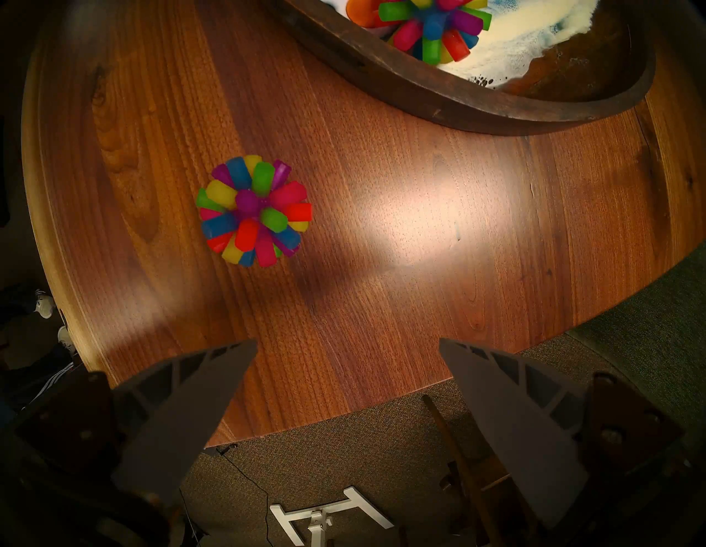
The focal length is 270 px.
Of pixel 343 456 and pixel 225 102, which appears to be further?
pixel 343 456

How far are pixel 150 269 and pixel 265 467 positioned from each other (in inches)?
54.97

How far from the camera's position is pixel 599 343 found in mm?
1073

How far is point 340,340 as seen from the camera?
9.34 inches

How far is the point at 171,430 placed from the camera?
2.45 inches

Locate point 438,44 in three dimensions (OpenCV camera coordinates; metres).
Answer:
(0.055, -0.138, 0.141)

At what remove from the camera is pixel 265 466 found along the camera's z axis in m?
1.201

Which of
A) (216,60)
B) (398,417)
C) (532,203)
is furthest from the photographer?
(398,417)

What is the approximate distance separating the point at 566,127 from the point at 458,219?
10.9 centimetres

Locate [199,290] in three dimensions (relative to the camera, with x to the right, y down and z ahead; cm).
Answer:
(-13.0, 1.7, 22.5)

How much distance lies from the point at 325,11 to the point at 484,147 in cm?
15.2

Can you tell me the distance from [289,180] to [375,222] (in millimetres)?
76

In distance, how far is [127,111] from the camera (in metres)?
0.190

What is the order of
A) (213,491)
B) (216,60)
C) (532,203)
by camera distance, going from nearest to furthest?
(216,60), (532,203), (213,491)

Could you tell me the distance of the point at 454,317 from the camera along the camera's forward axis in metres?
0.235

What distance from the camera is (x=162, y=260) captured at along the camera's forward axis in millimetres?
219

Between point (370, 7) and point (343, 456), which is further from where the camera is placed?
point (343, 456)

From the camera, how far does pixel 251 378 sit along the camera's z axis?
24.4 centimetres

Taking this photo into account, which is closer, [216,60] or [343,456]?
[216,60]

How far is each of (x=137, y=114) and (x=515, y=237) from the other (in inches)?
13.43

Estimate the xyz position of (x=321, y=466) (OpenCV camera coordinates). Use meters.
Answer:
(-0.129, 0.942, 1.203)

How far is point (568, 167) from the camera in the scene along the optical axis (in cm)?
20.7

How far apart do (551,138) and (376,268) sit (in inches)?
7.50
